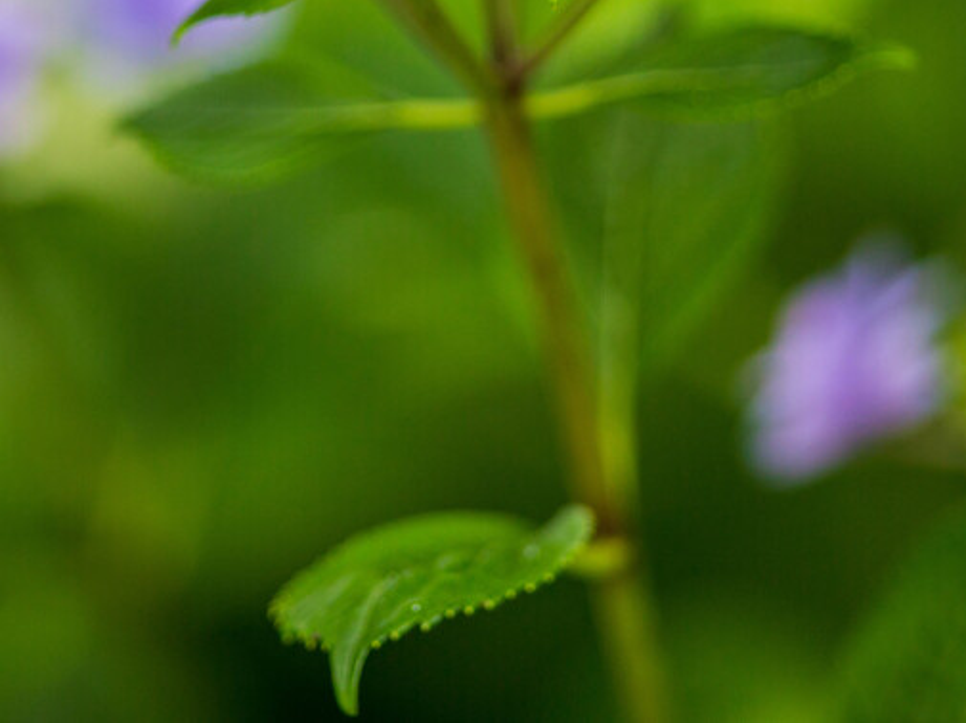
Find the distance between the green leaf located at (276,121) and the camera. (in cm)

Roughly 33.4 cm from the viewpoint.

